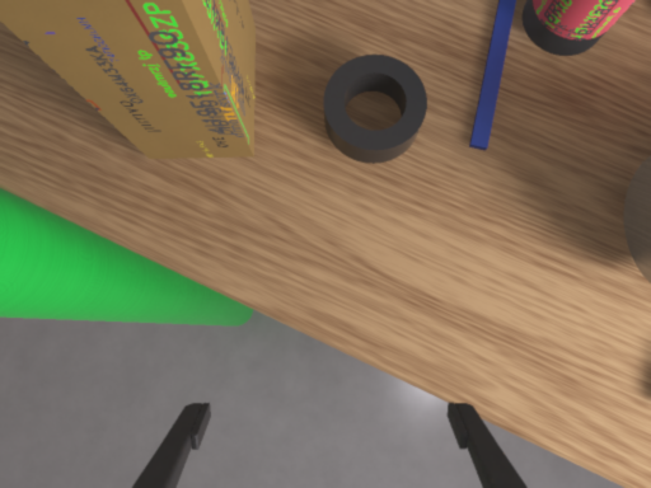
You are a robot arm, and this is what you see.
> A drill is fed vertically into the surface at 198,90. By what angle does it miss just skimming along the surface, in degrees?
~0 deg
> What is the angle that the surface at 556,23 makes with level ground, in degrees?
~90 deg
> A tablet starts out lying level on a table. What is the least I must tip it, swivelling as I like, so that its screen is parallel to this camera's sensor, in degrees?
~11 deg
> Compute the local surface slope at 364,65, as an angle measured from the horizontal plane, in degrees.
~0 deg
